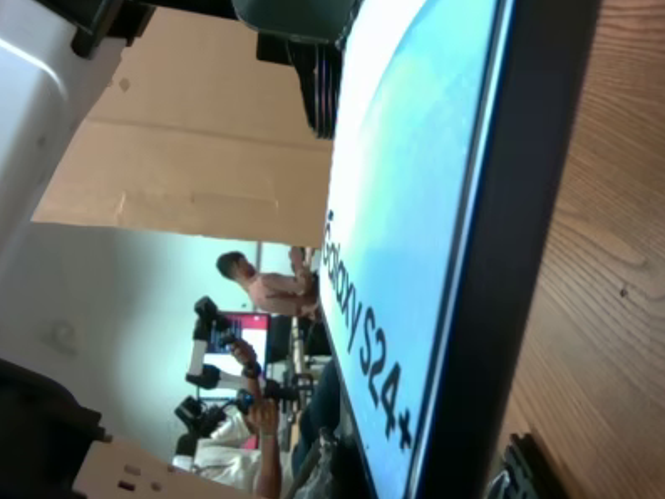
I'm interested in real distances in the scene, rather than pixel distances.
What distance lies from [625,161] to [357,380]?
0.381 m

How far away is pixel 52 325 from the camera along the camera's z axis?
13.500 feet

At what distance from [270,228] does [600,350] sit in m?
0.558

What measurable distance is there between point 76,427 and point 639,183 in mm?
379

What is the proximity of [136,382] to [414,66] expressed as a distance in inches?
176.95

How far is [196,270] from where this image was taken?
4.095 metres

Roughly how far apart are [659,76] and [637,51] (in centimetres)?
3.8

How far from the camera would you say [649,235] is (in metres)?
0.350

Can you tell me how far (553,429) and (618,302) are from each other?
0.137m

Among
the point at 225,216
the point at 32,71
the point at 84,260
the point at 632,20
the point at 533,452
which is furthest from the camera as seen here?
the point at 84,260

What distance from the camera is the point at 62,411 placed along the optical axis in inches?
11.11

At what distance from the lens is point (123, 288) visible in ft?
13.459

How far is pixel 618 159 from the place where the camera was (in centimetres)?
39.0

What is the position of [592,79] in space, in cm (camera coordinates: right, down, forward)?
(21.4, -14.0, 43.3)

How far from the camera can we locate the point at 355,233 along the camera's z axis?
3.27 inches

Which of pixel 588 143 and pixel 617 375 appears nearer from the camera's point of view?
pixel 617 375

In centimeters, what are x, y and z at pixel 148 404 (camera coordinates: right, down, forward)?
(-138.8, 117.9, 420.5)

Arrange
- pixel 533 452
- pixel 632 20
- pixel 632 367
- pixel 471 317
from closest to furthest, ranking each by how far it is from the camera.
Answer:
pixel 471 317, pixel 632 367, pixel 632 20, pixel 533 452

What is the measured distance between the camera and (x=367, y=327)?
2.77 inches

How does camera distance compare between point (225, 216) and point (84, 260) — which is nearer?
point (225, 216)

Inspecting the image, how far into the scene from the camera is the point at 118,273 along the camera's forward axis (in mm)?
4090

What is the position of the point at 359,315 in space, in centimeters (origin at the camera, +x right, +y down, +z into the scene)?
(0.4, 0.9, 7.7)

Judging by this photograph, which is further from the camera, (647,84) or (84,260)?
(84,260)
